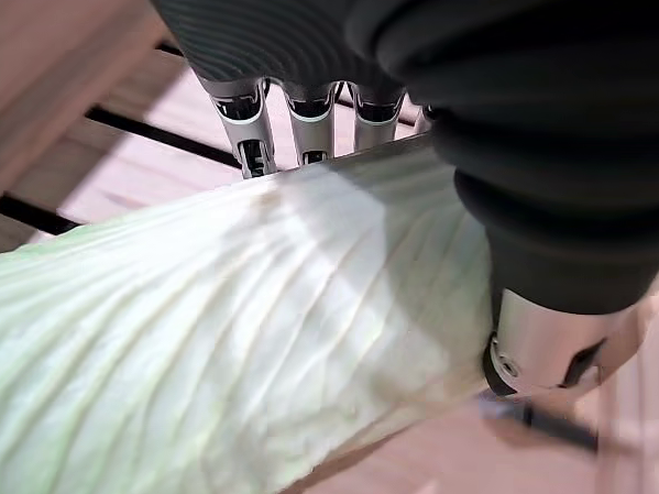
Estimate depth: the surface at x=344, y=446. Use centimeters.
9.4 cm
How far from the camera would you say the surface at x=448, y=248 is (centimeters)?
9.9 cm
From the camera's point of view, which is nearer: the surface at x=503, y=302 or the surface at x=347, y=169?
the surface at x=503, y=302
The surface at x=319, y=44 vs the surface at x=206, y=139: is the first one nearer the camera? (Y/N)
Y
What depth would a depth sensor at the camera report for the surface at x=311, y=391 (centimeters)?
9.1 cm
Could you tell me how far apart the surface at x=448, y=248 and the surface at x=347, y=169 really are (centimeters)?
4.3 cm
